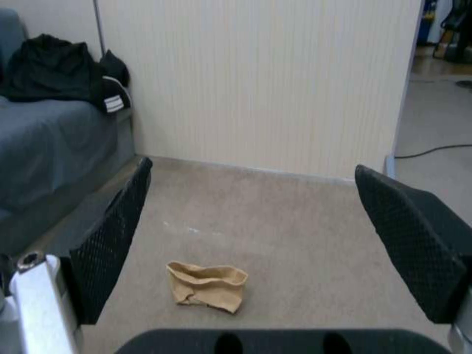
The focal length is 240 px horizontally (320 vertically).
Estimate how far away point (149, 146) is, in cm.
125.4
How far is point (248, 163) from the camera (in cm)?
115.5
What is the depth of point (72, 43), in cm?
115.1
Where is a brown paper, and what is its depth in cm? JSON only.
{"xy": [217, 286], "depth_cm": 59.3}
